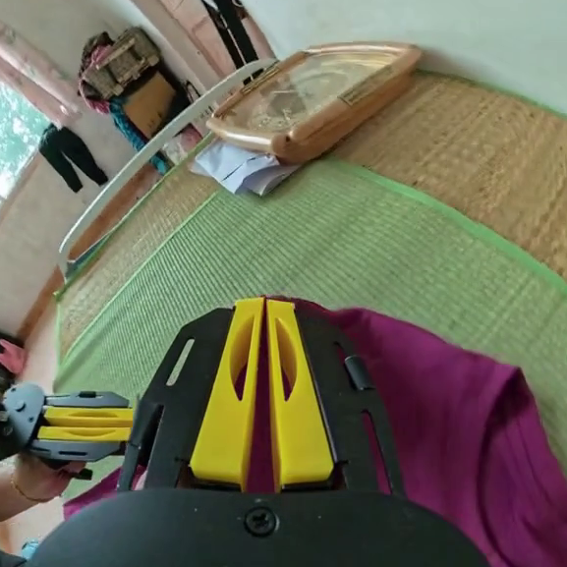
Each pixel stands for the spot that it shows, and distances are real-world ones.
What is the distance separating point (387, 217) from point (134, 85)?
2.648 m

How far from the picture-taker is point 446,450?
8.24 inches

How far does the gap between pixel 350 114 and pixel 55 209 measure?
12.769ft

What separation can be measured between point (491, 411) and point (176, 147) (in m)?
2.697

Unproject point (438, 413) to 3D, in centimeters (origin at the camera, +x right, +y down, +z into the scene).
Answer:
(15.6, 12.2, 22.9)

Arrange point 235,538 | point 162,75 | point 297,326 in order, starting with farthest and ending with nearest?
1. point 162,75
2. point 297,326
3. point 235,538

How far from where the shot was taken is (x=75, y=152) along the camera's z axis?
2.519 m

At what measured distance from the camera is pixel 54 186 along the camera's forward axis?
2613 millimetres

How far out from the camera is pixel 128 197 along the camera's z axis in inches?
123.13

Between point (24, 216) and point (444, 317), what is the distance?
13.993ft

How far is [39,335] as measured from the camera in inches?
113.16

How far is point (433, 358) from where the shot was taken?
0.838ft

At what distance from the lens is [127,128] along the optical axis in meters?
2.223

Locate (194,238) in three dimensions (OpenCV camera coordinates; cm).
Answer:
(-19.9, -10.4, 59.4)

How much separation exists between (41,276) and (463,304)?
4567mm

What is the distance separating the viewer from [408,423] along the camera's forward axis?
240 millimetres

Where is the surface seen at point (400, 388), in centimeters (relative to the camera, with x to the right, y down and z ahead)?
(12.3, 10.5, 25.9)

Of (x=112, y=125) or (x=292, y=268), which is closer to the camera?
(x=292, y=268)

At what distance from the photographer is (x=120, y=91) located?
1779 millimetres

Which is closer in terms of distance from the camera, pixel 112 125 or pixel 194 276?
pixel 194 276

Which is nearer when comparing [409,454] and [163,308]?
[409,454]

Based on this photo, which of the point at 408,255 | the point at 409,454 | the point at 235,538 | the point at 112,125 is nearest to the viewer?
the point at 235,538

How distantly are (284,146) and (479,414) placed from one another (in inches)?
19.85
